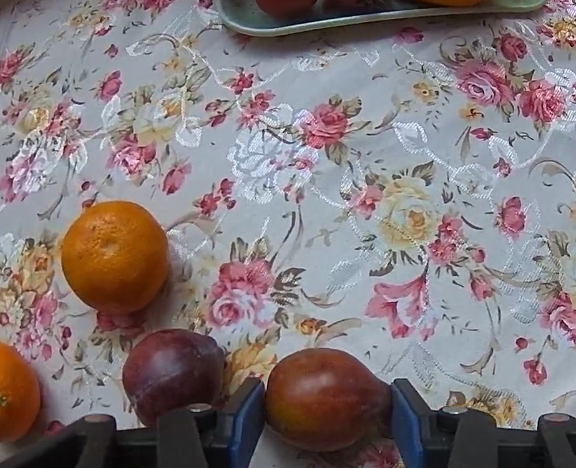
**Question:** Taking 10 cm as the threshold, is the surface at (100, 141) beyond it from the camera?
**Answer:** Yes

